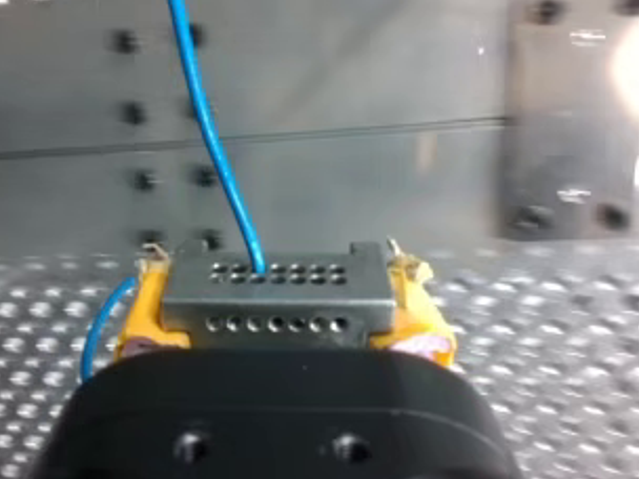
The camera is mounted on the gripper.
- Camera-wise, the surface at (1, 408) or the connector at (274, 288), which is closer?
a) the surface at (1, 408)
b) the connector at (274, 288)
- b
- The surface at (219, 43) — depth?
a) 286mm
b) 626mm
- a
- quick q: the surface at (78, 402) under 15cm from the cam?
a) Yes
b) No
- a
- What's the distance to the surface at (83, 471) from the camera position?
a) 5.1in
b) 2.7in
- b
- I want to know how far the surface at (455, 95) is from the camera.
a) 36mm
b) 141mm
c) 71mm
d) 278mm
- d
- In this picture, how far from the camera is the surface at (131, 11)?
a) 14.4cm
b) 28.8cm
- b
